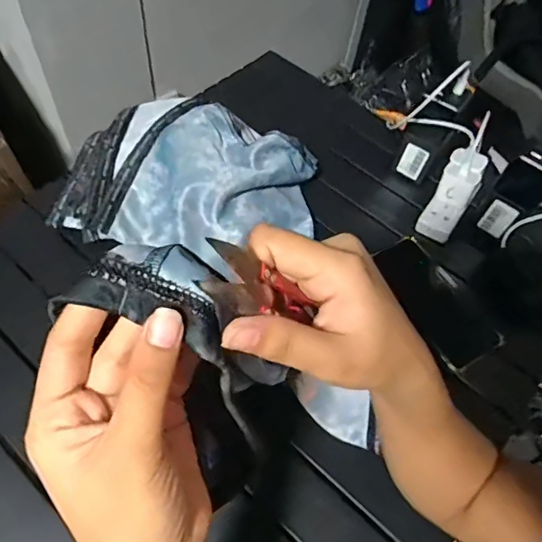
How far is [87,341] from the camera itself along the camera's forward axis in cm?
18.7

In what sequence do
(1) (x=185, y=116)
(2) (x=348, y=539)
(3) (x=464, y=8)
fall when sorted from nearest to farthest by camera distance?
(2) (x=348, y=539), (1) (x=185, y=116), (3) (x=464, y=8)

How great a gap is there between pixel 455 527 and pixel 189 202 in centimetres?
38.5

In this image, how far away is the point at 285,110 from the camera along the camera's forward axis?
690 millimetres

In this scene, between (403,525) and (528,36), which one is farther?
(528,36)

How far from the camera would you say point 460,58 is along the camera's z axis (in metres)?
1.11

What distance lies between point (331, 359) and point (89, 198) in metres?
0.41

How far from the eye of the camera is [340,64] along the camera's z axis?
48.00 inches

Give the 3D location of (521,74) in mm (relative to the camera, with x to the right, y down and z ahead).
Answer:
(579, -453, 1084)

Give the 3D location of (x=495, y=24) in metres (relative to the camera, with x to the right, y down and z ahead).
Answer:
(0.540, -0.593, 1.132)

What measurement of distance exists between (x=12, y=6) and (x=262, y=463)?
2.133 feet

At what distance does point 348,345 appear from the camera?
0.20m

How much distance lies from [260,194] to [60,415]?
40.5 cm

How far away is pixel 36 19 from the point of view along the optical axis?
627mm

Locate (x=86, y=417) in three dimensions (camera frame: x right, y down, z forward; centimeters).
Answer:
(-7.3, 5.8, 18.6)

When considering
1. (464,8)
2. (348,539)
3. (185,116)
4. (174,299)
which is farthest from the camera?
(464,8)

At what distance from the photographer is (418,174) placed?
24.92 inches

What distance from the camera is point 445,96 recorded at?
1.841ft

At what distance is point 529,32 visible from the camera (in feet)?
3.55

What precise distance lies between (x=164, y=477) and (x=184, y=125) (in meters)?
0.46

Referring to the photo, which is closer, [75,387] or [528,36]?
[75,387]

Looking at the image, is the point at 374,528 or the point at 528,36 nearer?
the point at 374,528

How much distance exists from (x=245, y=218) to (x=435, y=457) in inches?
11.76
